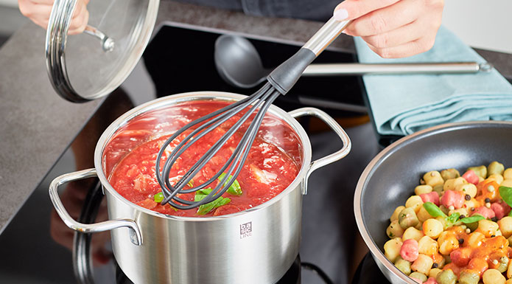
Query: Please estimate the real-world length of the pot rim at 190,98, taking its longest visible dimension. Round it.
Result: 20cm
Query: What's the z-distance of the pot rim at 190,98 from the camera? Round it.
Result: 86cm
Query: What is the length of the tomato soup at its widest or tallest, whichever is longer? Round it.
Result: 18cm
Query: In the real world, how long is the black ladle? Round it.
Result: 32cm
